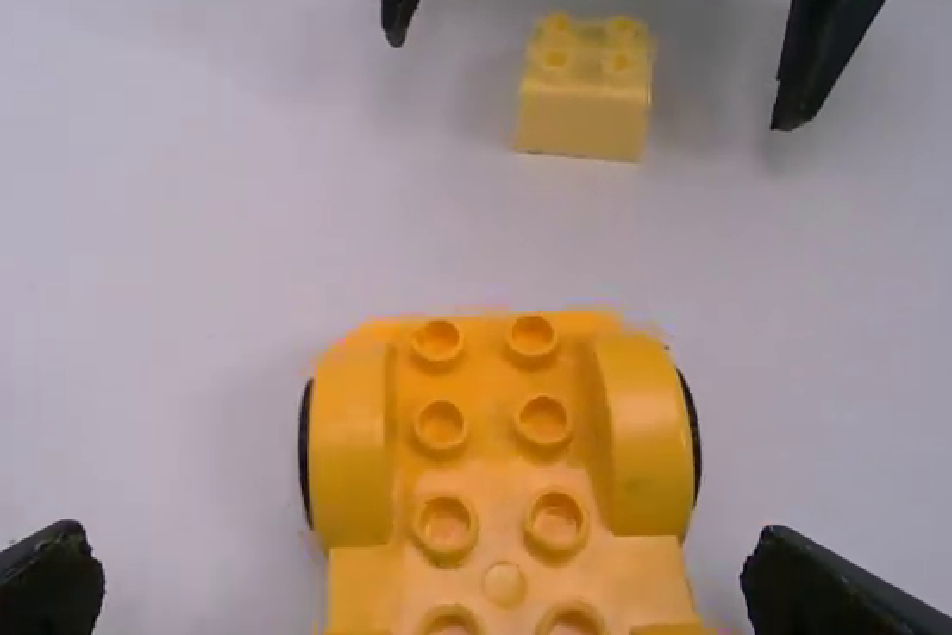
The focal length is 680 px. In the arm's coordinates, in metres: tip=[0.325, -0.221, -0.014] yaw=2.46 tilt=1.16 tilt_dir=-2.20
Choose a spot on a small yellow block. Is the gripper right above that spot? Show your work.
Small yellow block: at (585, 90)
Where the gripper would land: (420, 567)
Offset right in the image ≈ 0.042 m
Offset up in the image ≈ 0.112 m
Image right, in the arm's axes = (cos(yaw), sin(yaw)) = (cos(2.46), sin(2.46)) = (-0.777, 0.630)
Image up, in the arm's axes = (-sin(yaw), cos(yaw)) = (-0.630, -0.777)
Move = offset right × image right + offset up × image up = 0.042 × (-0.777, 0.630) + 0.112 × (-0.630, -0.777) = (-0.103, -0.061) m
New position = tip + move = (0.325, -0.221) + (-0.103, -0.061) = (0.222, -0.282) m
Length of the move = √((-0.103)² + (-0.061)²) = 0.120 m
Lined up (within 0.02 m)? 0.120 ≥ 0.02, so no
